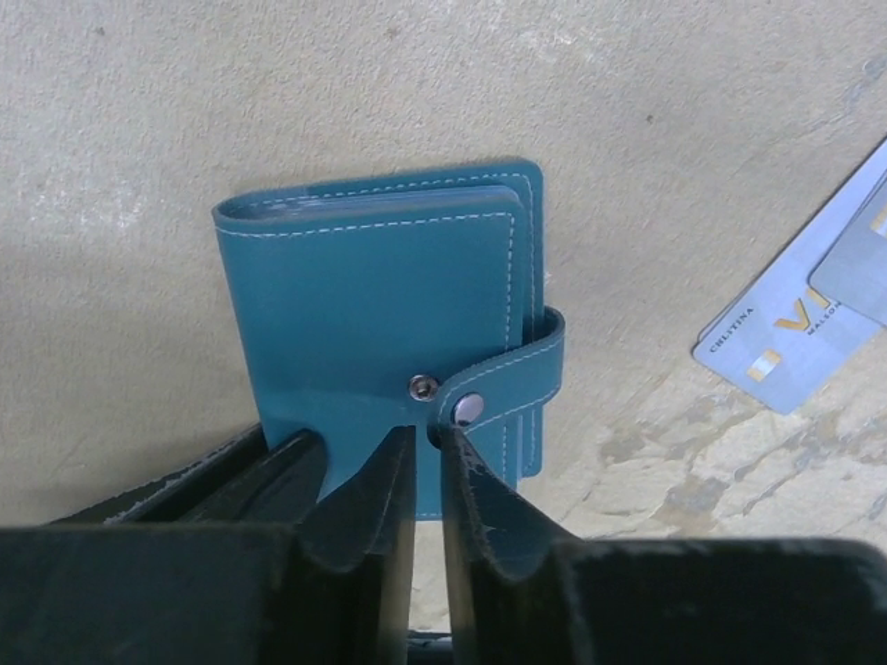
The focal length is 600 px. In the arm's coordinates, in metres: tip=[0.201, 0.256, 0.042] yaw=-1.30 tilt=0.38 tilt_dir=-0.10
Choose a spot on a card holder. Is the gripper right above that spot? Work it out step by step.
Card holder: at (402, 333)
Where the gripper would land: (420, 409)
Offset right in the picture: about -0.004 m
Offset up in the picture: about 0.023 m
Picture right, in the arm's axes = (cos(yaw), sin(yaw)) = (cos(-1.30), sin(-1.30)) = (0.267, -0.964)
Picture up, in the arm's axes = (-sin(yaw), cos(yaw)) = (0.964, 0.267)
Move = offset right * picture right + offset up * picture up = -0.004 * (0.267, -0.964) + 0.023 * (0.964, 0.267) = (0.021, 0.010) m
Goal = tip + move = (0.201, 0.256) + (0.021, 0.010) = (0.222, 0.266) m
Distance to move = sqrt(0.021^2 + 0.010^2) = 0.023 m
Lined up (within 0.02 m)? 0.023 >= 0.02, so no
